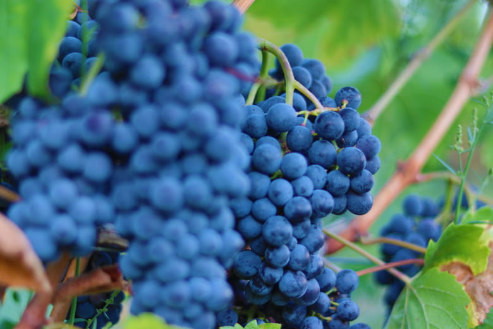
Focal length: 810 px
Q1. What depth does the camera see the bunch of purple grapes at x=300, y=194 at (centimeters)? Round it. Say it as you would aloud.
A1. Thirty-nine centimetres

Q2. At what distance from the camera does pixel x=115, y=81 appear (centimeters)? Round it. Say it as you would aloud.
A2. Thirty-four centimetres

Q3. From the camera, how far is the green stem at x=465, y=173 (centimeters)? Round it. Say it as you would aloud.
A3. Forty-nine centimetres

Q4. distance camera the green leaf at x=431, y=304
Measure in centimeters. Round it. Say it as you would aloud.
A4. Forty-eight centimetres

